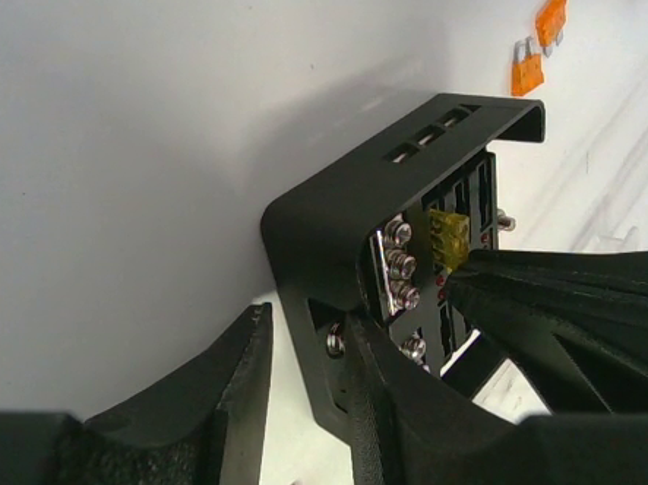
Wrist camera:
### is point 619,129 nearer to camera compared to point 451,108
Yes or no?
no

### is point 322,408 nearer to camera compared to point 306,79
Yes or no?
no

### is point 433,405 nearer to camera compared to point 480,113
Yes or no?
yes

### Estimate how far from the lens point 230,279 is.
approx. 14 cm

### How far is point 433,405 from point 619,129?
approx. 30 cm

